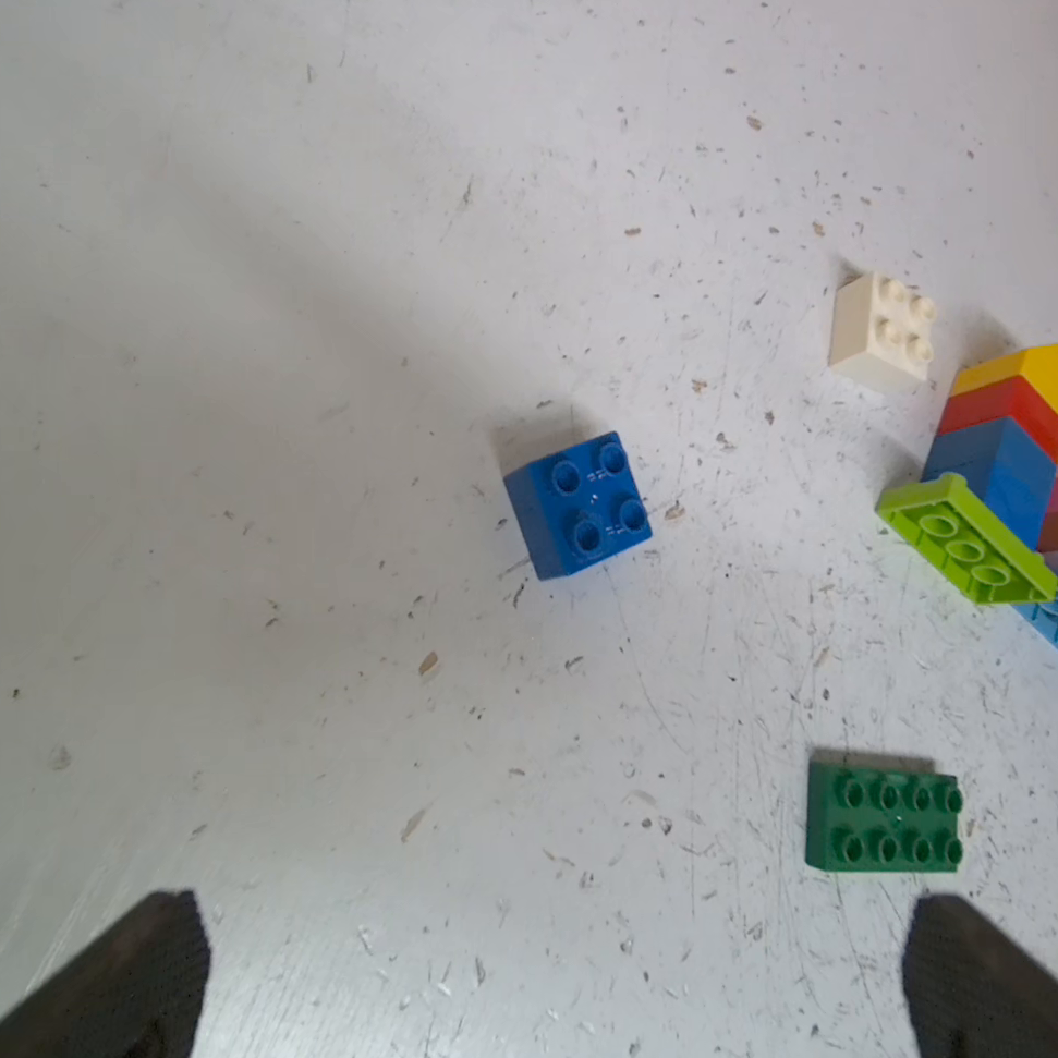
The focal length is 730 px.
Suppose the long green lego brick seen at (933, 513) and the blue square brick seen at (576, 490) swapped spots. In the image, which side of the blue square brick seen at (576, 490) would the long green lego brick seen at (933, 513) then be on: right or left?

left

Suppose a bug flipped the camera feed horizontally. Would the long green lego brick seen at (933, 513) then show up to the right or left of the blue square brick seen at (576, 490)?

left

